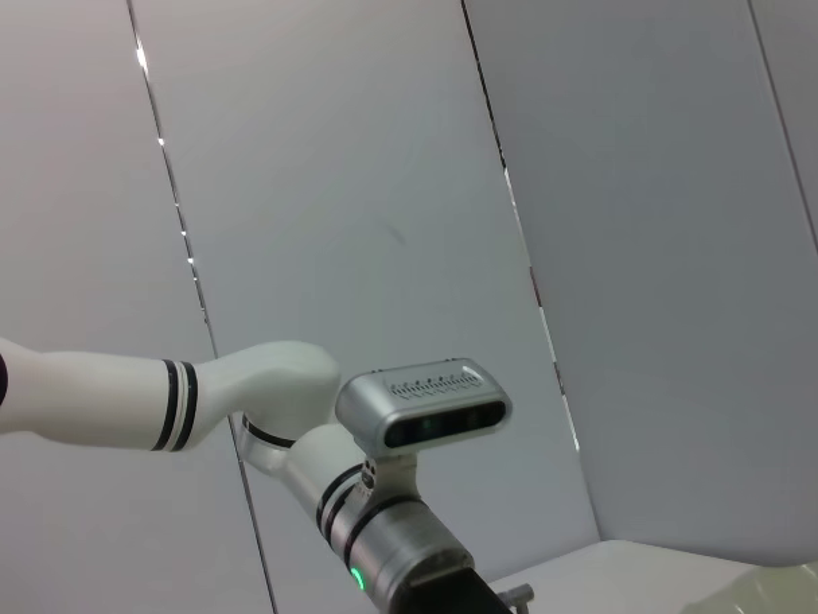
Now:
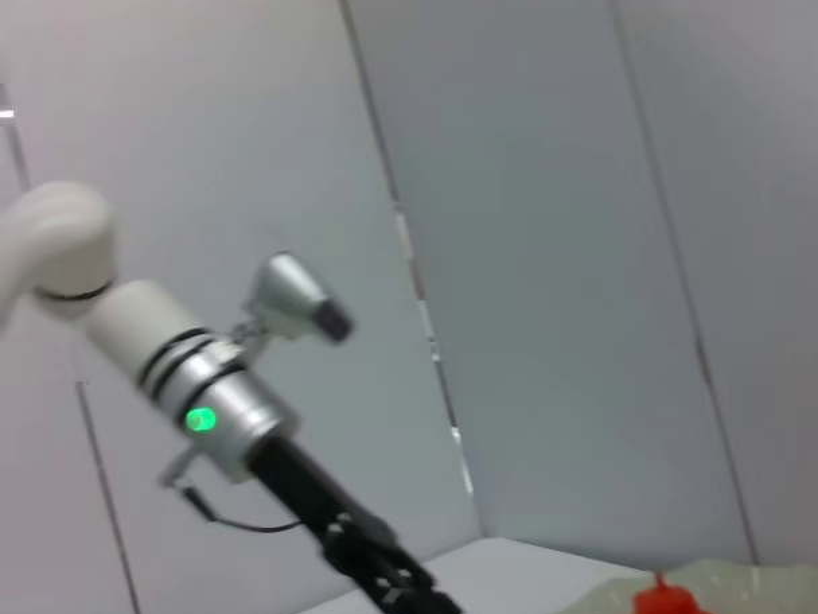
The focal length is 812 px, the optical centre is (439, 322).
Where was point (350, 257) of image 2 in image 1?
[468, 261]
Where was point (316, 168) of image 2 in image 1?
[437, 176]
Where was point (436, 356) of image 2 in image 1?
[554, 357]
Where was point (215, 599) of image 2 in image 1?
[344, 590]
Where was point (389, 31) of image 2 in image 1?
[508, 41]
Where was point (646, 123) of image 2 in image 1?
[781, 114]
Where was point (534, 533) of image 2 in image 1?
[657, 537]
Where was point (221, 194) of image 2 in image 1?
[348, 201]
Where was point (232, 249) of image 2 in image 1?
[358, 253]
